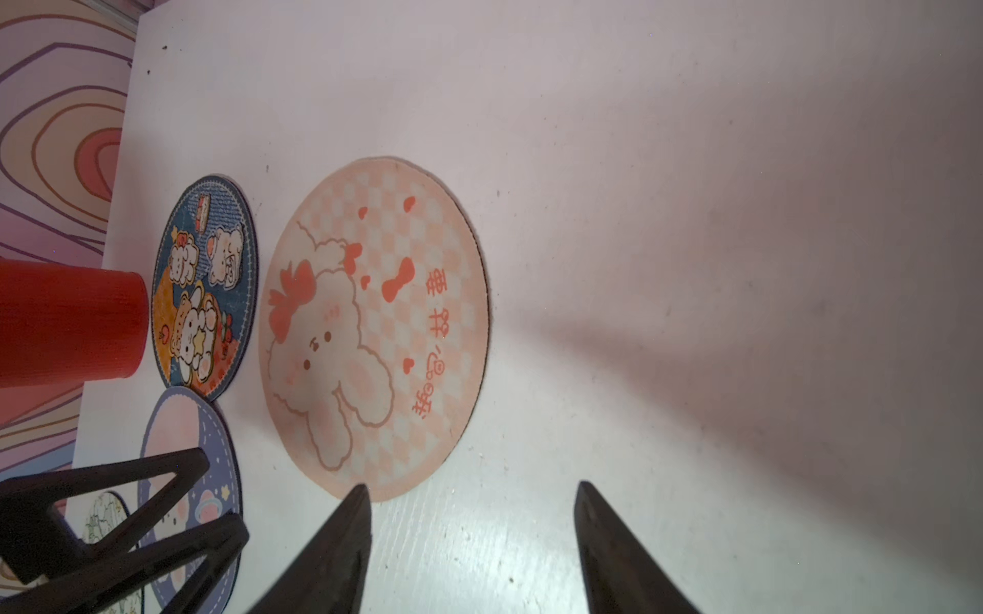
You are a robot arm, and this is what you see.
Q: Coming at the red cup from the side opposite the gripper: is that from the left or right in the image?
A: left
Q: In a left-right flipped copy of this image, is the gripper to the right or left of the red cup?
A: left
